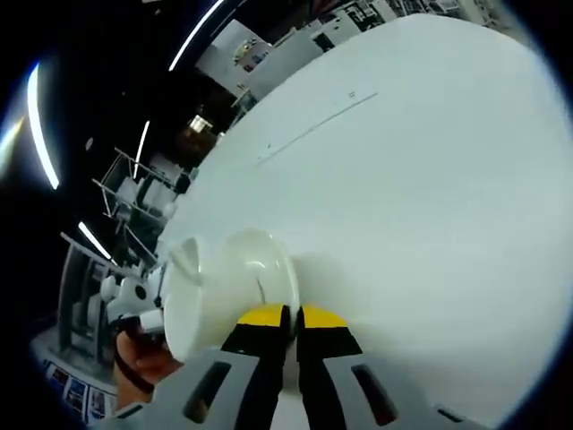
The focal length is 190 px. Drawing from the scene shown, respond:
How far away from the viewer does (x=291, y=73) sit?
0.75 meters

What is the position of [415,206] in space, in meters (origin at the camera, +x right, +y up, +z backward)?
(0.099, 0.008, -0.126)

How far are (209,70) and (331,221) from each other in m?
5.77

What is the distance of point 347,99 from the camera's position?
263mm

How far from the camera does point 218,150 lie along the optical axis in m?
0.91

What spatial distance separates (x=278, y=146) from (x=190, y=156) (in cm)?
543.6

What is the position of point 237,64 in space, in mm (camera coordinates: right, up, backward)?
(-1040, 2989, -2722)

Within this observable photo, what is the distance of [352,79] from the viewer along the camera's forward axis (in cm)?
28.9

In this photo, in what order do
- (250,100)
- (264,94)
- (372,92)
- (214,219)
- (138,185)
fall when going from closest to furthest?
(372,92) → (214,219) → (264,94) → (138,185) → (250,100)

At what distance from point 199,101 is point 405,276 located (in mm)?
5845

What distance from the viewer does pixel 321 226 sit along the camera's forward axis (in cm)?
18.8

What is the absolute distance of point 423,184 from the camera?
12.7 centimetres

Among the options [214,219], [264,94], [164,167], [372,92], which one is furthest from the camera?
[164,167]

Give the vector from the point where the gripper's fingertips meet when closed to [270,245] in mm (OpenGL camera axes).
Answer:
(-27, 32, -24)

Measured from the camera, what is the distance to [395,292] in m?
0.11

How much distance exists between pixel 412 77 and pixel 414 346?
0.32 meters

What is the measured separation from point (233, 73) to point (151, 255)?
5173 millimetres

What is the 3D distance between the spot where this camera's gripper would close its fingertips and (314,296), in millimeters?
33

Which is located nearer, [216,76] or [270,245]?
[270,245]

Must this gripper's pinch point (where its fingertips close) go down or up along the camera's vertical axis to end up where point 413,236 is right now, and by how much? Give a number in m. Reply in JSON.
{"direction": "up", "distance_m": 0.040}

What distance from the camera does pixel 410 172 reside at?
0.14 meters

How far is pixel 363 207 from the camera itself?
16.2cm

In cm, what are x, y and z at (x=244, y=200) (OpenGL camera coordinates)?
(-8.6, 3.1, -34.7)

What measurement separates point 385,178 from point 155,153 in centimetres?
582.4

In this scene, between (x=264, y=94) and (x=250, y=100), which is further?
(x=250, y=100)

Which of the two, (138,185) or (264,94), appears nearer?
(264,94)

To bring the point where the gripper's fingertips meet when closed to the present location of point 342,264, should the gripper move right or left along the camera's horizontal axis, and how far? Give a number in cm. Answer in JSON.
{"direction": "right", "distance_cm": 3.3}
